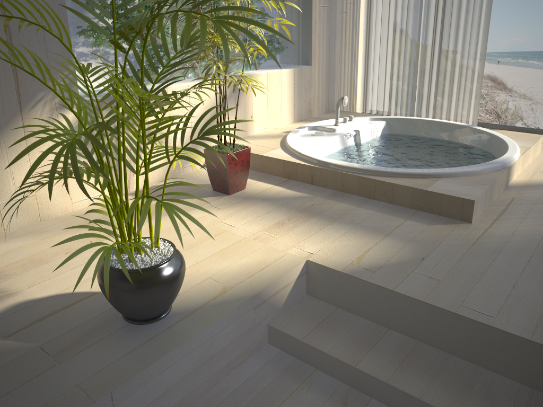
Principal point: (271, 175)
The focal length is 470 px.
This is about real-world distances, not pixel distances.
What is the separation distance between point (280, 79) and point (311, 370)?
2.58 meters

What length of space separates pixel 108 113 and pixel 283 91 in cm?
248

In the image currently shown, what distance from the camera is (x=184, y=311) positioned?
1696 mm

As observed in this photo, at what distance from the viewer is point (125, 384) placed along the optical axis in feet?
4.50

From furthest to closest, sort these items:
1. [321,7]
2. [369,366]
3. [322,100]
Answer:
[322,100] > [321,7] > [369,366]

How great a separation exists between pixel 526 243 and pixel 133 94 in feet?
6.11

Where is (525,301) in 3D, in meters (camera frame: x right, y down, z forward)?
(0.93, 0.46, 1.72)

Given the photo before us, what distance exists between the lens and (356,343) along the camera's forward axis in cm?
177

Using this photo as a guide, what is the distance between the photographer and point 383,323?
186cm

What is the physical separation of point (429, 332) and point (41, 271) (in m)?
1.59

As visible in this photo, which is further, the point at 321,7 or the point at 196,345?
the point at 321,7

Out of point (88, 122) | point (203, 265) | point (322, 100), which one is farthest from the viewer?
point (322, 100)

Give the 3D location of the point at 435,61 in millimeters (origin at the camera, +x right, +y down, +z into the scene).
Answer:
(1507, -1048, 4326)

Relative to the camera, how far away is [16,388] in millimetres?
1358

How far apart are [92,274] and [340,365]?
1.07 m

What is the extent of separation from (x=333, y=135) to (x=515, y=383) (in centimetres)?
232

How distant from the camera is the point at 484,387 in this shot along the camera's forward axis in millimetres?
1555

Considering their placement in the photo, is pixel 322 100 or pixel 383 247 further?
pixel 322 100

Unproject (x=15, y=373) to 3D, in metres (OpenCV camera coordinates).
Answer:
(-0.77, 0.60, 1.41)

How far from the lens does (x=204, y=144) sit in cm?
151

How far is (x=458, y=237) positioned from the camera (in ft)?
7.29

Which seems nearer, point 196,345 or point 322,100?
point 196,345

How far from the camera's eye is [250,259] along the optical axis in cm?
206
